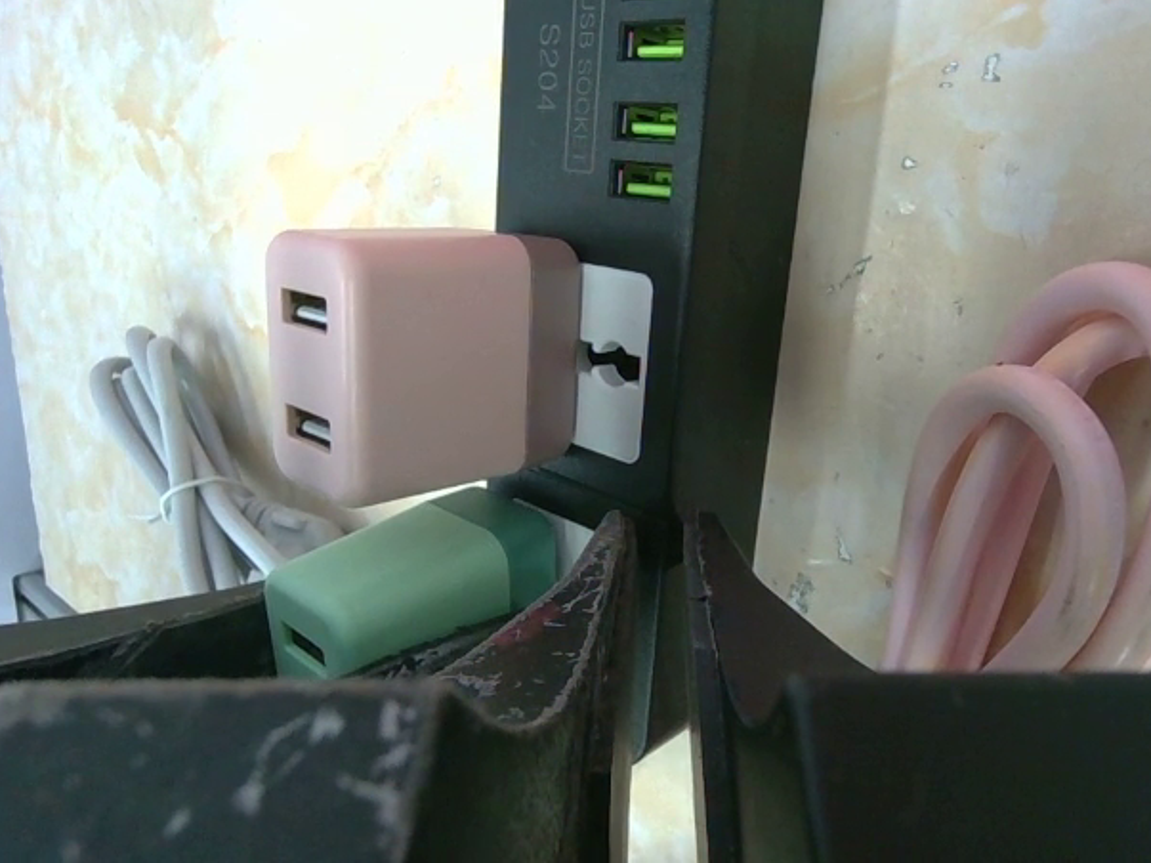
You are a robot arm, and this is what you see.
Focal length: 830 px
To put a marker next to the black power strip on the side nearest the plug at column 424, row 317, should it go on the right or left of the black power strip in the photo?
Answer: Left
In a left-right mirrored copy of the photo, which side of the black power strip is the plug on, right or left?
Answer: Right
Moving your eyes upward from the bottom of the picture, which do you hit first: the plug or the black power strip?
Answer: The plug
